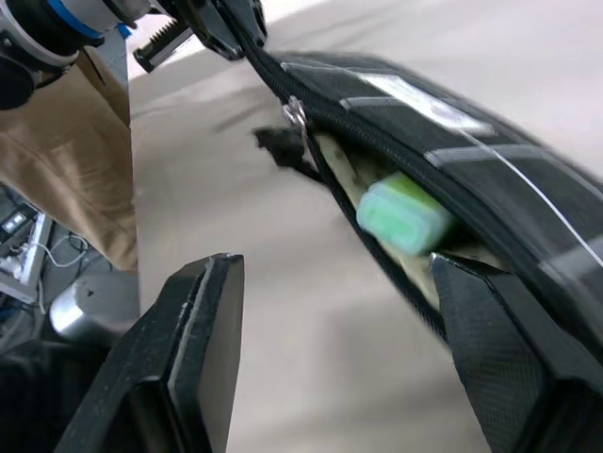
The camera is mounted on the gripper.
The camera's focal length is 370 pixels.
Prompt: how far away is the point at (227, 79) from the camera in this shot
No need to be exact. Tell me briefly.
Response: Approximately 34 cm.

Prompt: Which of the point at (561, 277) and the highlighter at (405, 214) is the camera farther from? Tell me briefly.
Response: Probably the highlighter at (405, 214).

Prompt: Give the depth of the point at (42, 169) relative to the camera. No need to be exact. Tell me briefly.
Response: 67 cm, roughly.

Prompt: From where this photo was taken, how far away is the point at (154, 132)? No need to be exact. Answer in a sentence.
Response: I'd say 32 cm.

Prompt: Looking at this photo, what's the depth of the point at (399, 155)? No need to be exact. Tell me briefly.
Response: 10 cm from the camera.

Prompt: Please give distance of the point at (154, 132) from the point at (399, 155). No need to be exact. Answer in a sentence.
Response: It's about 27 cm.

